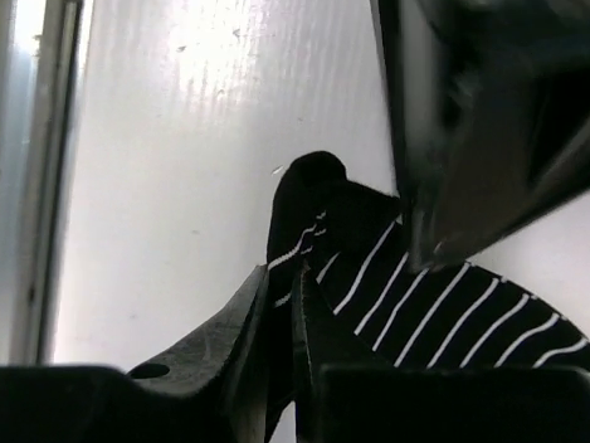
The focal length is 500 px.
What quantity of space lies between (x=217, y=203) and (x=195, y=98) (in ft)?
0.130

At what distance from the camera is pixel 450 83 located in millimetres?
76

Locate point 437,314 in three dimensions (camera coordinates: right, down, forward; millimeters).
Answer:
(51, 33, 178)

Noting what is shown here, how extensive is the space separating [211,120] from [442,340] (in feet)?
0.384

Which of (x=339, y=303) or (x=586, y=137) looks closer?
(x=586, y=137)

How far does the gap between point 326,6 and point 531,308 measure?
133 millimetres

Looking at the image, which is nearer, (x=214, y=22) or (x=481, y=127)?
(x=481, y=127)

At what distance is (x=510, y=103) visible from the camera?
0.079 m

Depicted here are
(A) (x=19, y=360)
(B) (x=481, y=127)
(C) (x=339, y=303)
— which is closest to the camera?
(B) (x=481, y=127)

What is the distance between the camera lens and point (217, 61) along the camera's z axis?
0.597 feet

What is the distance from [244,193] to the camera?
18.7cm

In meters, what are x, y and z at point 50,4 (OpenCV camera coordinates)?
(-0.090, -0.080, 0.180)

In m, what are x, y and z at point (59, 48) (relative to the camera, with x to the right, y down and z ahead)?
(-0.088, -0.065, 0.184)

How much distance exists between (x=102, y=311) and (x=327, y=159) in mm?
106

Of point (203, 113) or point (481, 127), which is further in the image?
point (203, 113)

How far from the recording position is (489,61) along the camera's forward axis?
0.236 feet

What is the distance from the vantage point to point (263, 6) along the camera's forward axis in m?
0.179

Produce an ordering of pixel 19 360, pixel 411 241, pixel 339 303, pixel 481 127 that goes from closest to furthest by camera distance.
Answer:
pixel 481 127
pixel 411 241
pixel 339 303
pixel 19 360

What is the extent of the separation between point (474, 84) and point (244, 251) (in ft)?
0.420

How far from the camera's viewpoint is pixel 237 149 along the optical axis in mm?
186

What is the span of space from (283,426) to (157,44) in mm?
155

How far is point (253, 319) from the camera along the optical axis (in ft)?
0.374

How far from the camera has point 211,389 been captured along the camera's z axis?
70 mm
